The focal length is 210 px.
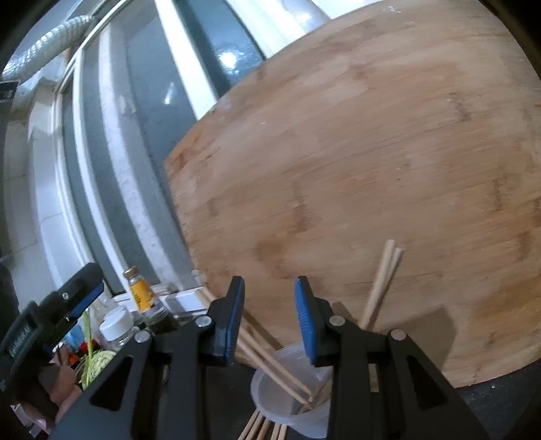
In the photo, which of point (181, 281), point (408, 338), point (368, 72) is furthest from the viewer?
point (181, 281)

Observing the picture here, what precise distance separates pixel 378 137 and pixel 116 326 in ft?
1.501

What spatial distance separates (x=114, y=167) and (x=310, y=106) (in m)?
0.422

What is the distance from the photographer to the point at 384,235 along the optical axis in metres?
0.137

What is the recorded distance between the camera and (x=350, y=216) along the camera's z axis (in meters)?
0.151

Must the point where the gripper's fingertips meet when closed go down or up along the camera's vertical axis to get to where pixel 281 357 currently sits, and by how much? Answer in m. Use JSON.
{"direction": "down", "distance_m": 0.100}

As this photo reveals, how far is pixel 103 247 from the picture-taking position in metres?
0.460

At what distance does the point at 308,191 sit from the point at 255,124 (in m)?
0.085

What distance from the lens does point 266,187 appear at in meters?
0.193

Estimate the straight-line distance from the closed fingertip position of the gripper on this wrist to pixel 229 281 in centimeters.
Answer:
15.1

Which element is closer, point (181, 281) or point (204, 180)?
point (204, 180)

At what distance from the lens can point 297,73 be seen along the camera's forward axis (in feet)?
0.463

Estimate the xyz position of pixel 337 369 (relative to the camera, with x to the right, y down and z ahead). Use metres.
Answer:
(0.023, 0.047, 0.055)

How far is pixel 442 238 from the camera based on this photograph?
10.9cm

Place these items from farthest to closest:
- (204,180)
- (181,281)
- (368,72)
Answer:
(181,281) > (204,180) > (368,72)

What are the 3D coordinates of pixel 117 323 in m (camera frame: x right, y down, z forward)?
(-0.280, 0.175, 0.276)

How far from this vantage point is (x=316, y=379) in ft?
0.620

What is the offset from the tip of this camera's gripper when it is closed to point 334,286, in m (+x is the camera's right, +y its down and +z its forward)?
(0.056, 0.015, 0.044)

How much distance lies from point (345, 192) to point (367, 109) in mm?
66

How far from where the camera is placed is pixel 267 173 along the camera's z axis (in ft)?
0.616

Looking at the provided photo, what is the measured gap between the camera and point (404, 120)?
4.18 inches

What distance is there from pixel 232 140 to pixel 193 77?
0.169 meters

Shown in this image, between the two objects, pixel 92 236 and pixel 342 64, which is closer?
pixel 342 64

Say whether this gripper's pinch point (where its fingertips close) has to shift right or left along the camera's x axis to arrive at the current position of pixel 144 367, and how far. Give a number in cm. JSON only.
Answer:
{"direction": "left", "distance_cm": 4.4}

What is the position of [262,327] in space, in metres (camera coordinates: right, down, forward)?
(-0.009, 0.128, 0.249)

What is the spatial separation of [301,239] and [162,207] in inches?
13.46

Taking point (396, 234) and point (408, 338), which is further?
point (396, 234)
